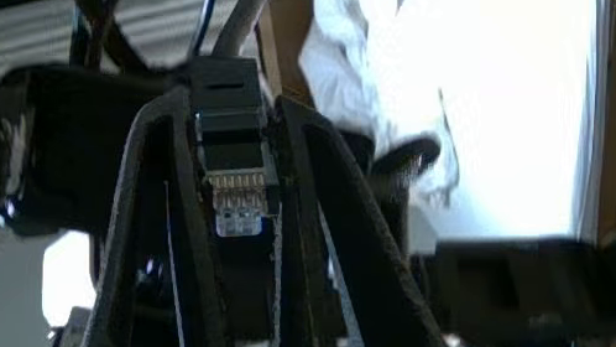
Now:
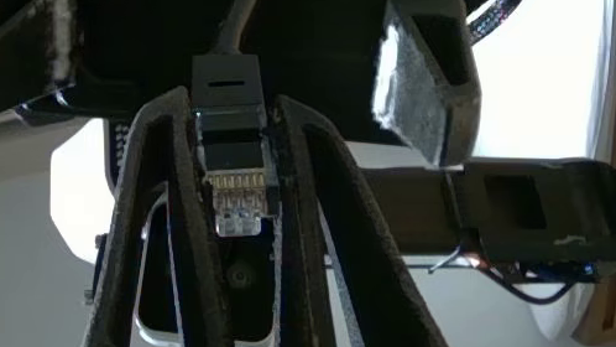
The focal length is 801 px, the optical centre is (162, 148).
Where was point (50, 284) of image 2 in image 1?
out of view
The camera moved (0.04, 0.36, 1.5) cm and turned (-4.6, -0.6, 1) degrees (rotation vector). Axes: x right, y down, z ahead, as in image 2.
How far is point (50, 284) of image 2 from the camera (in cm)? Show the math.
Same point in image 1: out of view, so can't triangulate
Estimated depth ≈ 272.3 cm
